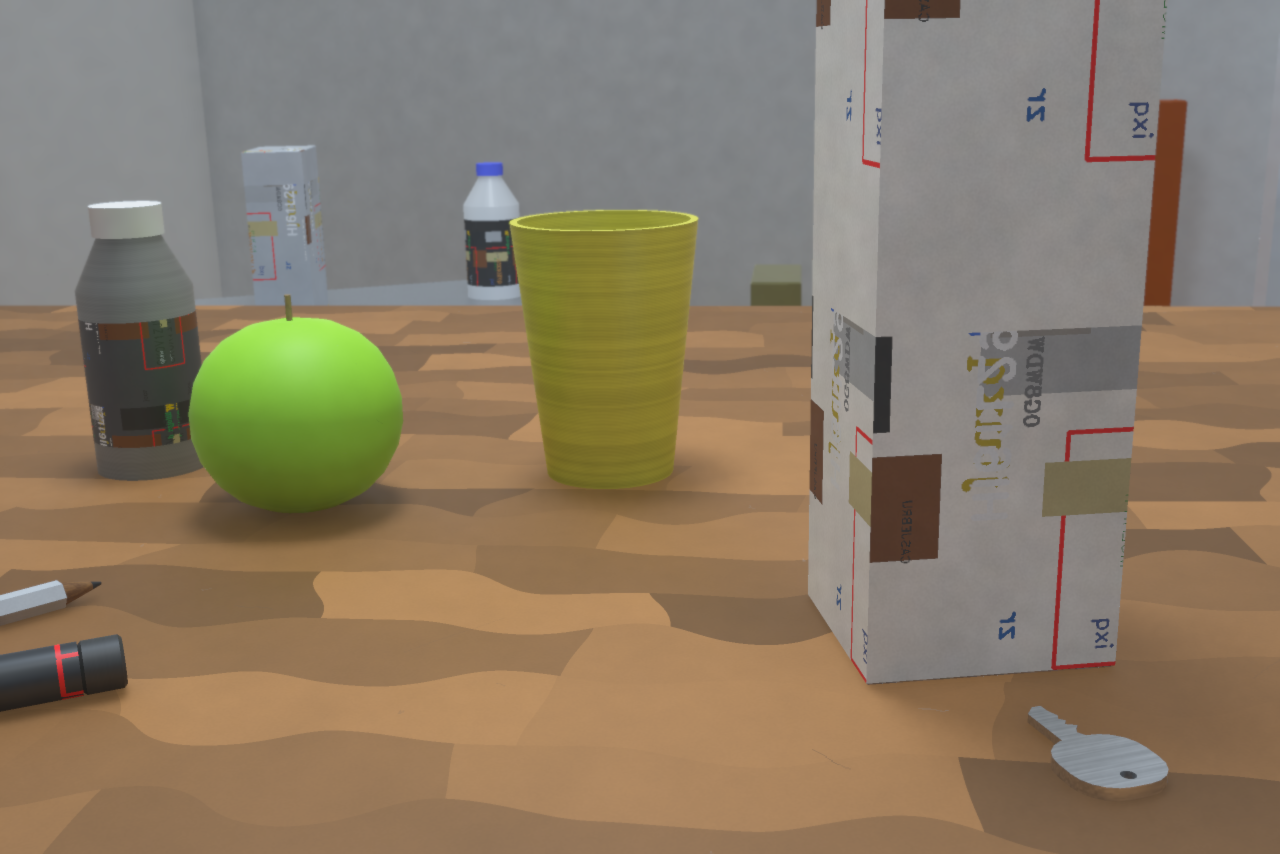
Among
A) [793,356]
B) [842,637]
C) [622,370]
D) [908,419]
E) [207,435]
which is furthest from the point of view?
[793,356]

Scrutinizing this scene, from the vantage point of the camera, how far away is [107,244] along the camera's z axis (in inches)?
22.70

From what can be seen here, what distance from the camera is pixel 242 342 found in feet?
1.704

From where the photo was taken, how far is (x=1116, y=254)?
0.361m

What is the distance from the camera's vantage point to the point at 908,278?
356 mm

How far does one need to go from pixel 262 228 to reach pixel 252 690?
1.039 m

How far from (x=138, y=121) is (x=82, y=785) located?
418.3 centimetres

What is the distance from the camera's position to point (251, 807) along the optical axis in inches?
12.91

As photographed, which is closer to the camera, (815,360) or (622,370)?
(815,360)

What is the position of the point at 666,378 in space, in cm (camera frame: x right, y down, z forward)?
(1.1, -2.0, 56.3)

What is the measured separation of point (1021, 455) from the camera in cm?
37.3

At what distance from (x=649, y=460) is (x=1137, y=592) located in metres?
0.206

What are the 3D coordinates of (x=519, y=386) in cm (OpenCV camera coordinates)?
(-6.7, -2.3, 75.4)

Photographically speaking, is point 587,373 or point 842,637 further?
point 587,373

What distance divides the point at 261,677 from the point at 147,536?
0.149m

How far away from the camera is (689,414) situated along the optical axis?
0.686 meters

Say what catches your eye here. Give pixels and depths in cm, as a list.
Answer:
- cup [606, 338]: 54.4 cm
- key [1100, 761]: 33.4 cm

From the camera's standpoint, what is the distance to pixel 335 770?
344 mm
